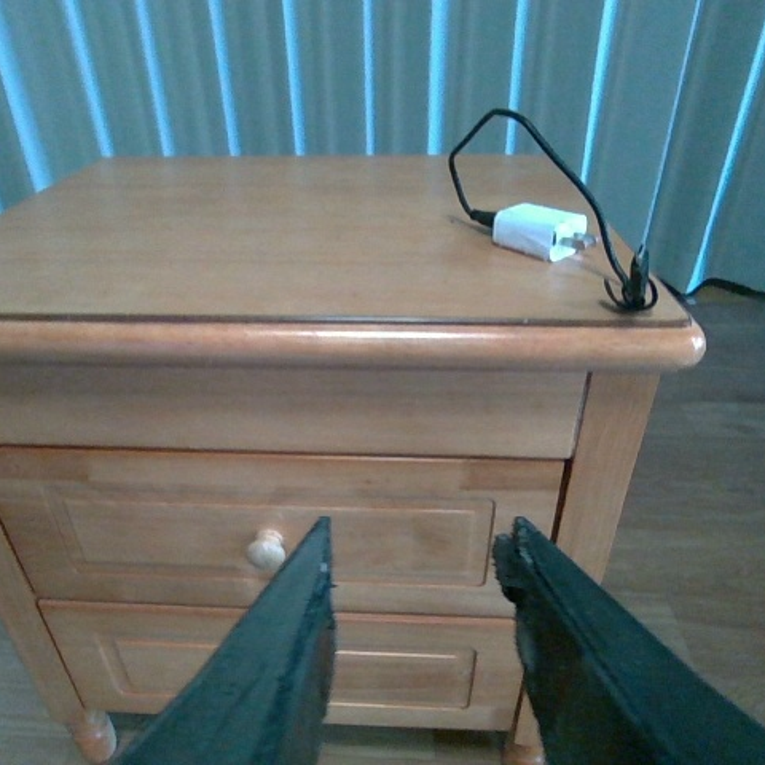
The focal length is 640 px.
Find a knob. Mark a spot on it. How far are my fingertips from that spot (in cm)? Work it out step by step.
Where the fingertips would meet: at (406, 532), depth ~ 10.0 cm
Knob: at (266, 552), depth ~ 40.7 cm
Forward = object depth - fingertip depth = 40.7 - 10.0 = 30.7 cm
Right of the fingertips ~ -6.5 cm
Down from the fingertips ~ 8.1 cm
Straight-line distance = sqrt(forward**2 + right**2 + down**2) = sqrt(30.7**2 + (-6.5)**2 + 8.1**2) = 32.4 cm
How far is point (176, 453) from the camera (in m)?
0.390
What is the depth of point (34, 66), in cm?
124.5
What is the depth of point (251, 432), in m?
0.375
